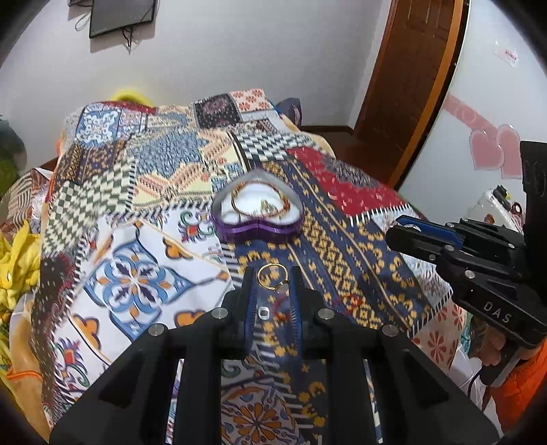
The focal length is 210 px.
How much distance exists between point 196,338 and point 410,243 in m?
0.137

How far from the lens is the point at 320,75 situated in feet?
4.730

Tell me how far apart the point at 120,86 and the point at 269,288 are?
4.662ft

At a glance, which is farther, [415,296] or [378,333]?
[415,296]

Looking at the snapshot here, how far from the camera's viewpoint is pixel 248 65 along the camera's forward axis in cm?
115.0

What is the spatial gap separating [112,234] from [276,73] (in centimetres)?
158.1

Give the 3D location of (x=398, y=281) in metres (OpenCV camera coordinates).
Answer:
(0.141, 0.068, 0.202)

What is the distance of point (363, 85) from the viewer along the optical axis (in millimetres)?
1654

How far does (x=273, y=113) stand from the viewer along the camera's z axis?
2.191 feet

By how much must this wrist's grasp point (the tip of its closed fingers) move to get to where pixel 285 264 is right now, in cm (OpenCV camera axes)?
(1.2, 1.0, 8.2)

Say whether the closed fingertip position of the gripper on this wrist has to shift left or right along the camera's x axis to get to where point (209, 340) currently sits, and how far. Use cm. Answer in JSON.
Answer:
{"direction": "left", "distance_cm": 2.3}

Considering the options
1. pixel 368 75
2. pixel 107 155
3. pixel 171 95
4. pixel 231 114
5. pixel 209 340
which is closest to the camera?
pixel 209 340

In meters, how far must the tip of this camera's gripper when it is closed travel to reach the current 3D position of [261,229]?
0.091

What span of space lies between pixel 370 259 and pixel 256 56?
149.3 cm

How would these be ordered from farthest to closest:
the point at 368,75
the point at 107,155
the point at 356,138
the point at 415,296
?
the point at 356,138
the point at 368,75
the point at 107,155
the point at 415,296

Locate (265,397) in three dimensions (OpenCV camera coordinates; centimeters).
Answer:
(-0.6, 12.4, 10.9)

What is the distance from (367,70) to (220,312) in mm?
2298

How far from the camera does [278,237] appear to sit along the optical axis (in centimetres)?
22.3

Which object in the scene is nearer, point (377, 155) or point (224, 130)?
point (224, 130)

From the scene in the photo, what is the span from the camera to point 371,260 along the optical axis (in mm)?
218

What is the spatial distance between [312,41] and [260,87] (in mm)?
582

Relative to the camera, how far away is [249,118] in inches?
24.94

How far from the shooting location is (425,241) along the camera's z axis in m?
0.114

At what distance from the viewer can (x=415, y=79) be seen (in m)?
1.157

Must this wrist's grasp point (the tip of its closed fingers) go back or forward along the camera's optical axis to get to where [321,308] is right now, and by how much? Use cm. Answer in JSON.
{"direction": "back", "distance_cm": 4.5}

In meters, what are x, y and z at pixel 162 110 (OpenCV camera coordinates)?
(-0.391, -0.387, 0.588)

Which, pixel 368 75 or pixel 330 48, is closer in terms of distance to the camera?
pixel 330 48
